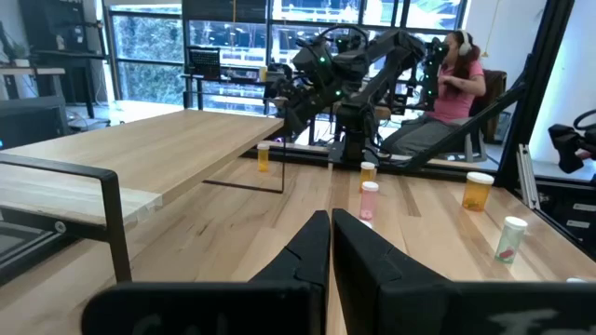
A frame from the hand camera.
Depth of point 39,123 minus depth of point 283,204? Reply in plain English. Around 2227 millimetres deeper.
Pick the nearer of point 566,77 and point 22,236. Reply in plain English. Point 22,236, it seems.
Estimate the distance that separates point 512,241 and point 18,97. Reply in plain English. It's about 4281 millimetres.
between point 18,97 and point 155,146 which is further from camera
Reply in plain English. Point 18,97 is deeper.
